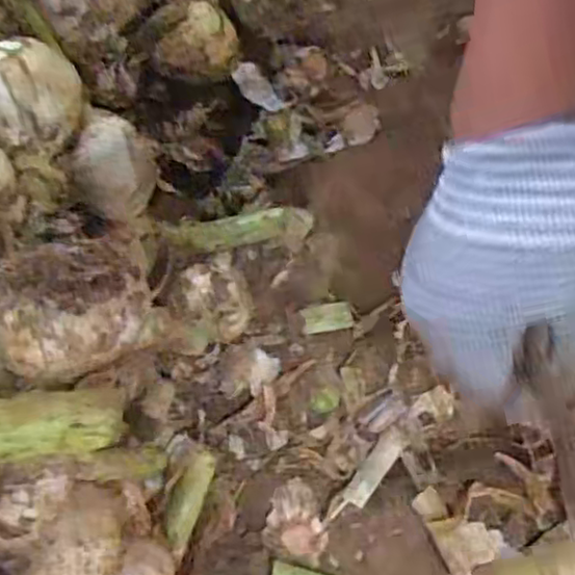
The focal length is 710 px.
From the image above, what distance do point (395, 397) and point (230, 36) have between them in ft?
0.763

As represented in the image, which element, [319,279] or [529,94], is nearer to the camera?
[529,94]

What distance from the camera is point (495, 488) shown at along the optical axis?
1.305 feet

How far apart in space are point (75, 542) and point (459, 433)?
23.2 centimetres

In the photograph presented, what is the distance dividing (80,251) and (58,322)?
28mm

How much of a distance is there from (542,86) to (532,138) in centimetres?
5.2

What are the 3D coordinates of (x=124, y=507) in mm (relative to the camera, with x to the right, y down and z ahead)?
(-75, 102, 324)

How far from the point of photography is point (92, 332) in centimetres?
23.6

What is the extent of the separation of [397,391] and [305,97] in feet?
0.632

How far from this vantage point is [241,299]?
38.6 cm

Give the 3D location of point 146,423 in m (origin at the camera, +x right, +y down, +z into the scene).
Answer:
(-0.075, 0.072, 0.374)

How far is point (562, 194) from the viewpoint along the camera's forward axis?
0.264m

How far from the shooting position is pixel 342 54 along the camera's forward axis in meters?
0.466

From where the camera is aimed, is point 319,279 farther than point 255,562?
Yes

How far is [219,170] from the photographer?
1.427ft

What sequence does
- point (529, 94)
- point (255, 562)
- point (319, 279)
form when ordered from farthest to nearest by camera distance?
1. point (319, 279)
2. point (255, 562)
3. point (529, 94)

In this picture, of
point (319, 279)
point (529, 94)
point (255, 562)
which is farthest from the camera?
point (319, 279)

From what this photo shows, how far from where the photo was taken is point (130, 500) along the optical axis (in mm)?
324

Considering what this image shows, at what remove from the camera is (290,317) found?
0.416 metres

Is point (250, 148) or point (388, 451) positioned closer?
point (388, 451)

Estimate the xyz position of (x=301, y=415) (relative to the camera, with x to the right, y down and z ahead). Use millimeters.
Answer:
(8, 73, 400)

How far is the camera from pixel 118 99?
1.409 feet

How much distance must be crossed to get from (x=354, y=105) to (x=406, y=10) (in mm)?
77
